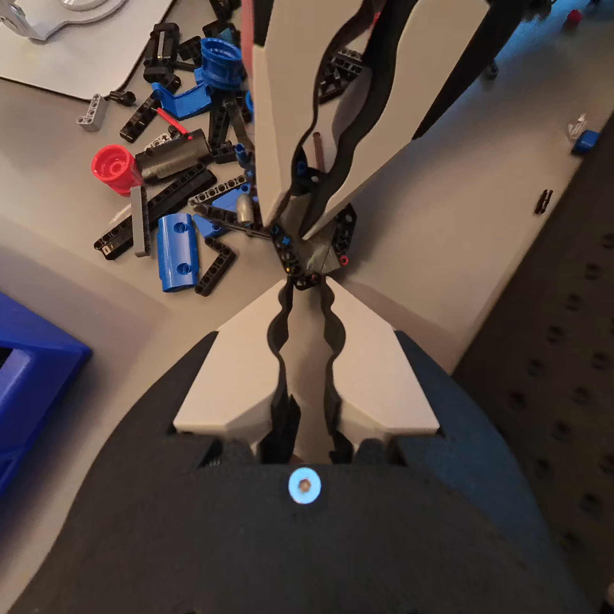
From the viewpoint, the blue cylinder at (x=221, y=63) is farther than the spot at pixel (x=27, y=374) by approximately 2.5 inches.
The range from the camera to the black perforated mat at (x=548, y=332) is 5.5 inches.
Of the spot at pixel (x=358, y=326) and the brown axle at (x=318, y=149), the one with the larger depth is the brown axle at (x=318, y=149).
